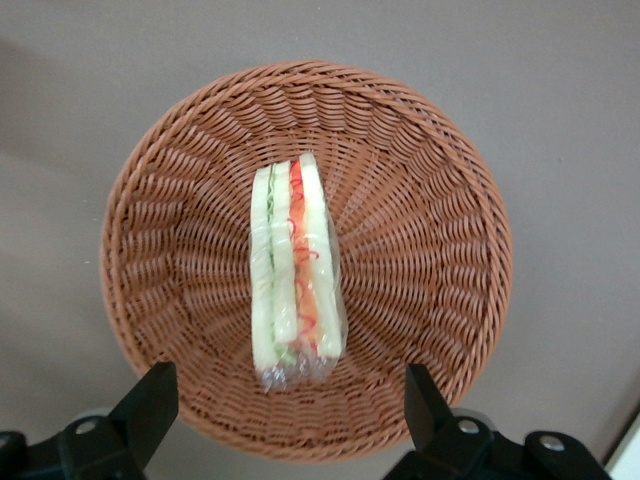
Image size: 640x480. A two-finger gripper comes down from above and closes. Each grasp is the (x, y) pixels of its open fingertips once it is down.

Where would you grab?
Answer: [[235, 267], [351, 248]]

